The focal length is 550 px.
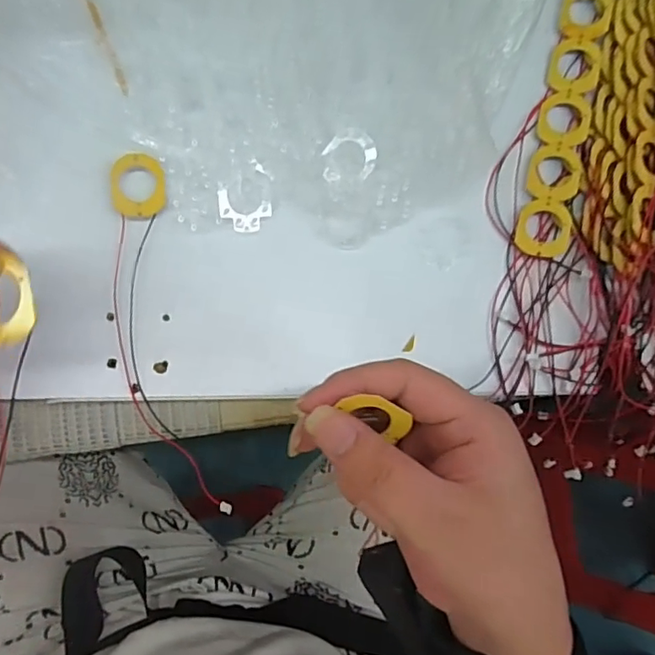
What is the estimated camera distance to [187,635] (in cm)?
36.5

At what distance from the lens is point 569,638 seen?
0.258 metres

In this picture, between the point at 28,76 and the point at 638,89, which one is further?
the point at 638,89

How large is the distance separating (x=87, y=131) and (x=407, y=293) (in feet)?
0.729

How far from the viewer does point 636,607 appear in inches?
34.80

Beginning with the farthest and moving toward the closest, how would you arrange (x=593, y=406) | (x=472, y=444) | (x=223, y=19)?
1. (x=593, y=406)
2. (x=223, y=19)
3. (x=472, y=444)

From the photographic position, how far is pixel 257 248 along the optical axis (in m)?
0.340

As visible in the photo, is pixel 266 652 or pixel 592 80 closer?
pixel 266 652

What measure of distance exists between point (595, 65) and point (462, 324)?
0.199 meters

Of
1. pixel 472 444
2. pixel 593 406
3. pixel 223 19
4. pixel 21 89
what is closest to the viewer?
pixel 472 444

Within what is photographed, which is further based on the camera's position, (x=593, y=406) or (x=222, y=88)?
(x=593, y=406)

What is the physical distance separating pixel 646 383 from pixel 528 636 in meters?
0.215

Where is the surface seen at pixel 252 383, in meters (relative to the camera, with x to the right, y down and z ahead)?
(-0.049, 0.035, 0.336)

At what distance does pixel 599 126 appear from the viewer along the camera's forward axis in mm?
401

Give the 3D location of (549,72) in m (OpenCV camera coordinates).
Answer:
(0.146, -0.172, 0.406)

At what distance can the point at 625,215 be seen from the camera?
39.2 cm

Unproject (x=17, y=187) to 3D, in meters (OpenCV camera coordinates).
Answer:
(-0.180, -0.081, 0.300)

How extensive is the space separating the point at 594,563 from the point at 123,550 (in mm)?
878

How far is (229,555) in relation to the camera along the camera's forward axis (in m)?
0.548

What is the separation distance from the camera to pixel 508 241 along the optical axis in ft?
1.264

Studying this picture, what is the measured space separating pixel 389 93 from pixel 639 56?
0.179m

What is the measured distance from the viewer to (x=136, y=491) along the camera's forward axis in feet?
1.759

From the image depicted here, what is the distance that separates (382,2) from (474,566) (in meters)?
0.312
